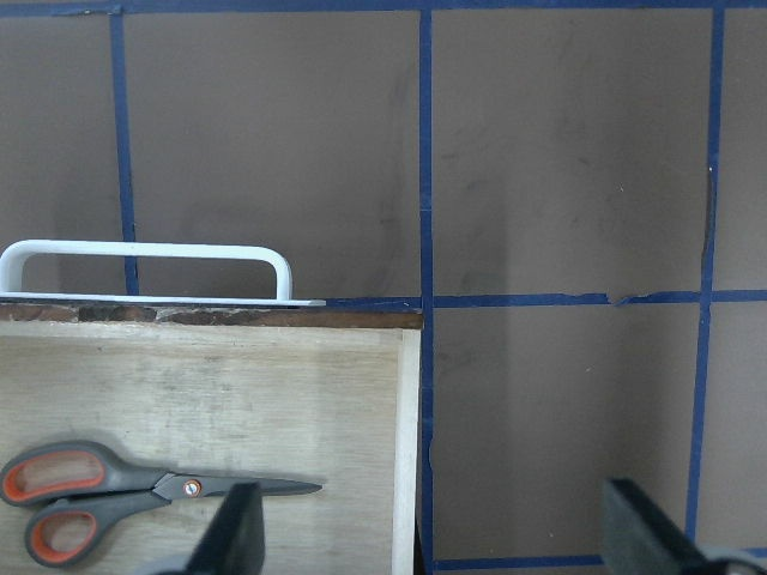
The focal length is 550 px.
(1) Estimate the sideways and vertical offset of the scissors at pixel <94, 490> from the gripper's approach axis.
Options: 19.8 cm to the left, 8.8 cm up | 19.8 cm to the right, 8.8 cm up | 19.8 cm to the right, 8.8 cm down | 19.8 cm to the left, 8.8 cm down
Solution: 19.8 cm to the left, 8.8 cm down
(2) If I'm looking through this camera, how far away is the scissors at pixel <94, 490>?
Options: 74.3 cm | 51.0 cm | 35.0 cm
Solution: 35.0 cm
